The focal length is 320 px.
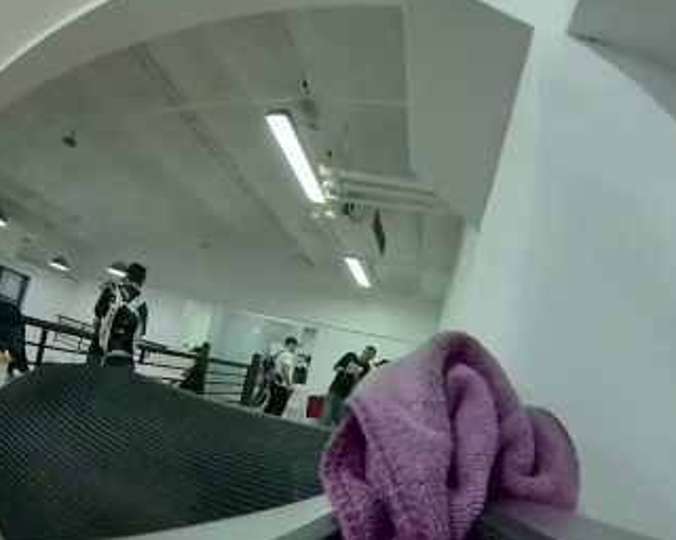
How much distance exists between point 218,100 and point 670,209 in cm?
351.0

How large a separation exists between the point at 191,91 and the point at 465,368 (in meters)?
3.63

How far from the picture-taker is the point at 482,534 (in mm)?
63

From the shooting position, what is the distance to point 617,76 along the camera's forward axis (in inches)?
7.74

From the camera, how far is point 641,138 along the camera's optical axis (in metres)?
0.17

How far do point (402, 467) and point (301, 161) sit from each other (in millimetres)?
3042

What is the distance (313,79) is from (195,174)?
225.4cm

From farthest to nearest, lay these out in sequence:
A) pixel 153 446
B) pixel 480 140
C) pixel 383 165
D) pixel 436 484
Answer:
pixel 383 165, pixel 480 140, pixel 153 446, pixel 436 484

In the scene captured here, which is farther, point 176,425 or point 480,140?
point 480,140

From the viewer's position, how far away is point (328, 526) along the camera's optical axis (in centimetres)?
7.1

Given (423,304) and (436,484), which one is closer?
(436,484)

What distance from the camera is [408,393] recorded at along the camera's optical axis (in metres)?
0.10

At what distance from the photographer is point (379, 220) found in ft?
12.14

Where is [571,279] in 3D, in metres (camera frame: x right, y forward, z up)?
(0.130, 0.152, 0.000)

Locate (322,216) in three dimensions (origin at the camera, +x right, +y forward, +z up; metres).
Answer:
(-0.181, 3.731, 0.600)

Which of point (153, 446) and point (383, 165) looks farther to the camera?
point (383, 165)

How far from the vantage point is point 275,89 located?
8.935 ft

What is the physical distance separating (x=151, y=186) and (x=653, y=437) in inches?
200.01

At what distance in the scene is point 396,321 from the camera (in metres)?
4.30

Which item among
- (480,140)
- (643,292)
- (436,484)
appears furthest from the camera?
(480,140)

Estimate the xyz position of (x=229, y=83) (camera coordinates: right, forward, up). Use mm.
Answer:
(-985, 2783, 1626)

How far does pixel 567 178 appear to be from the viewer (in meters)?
0.18

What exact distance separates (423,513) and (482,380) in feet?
0.17
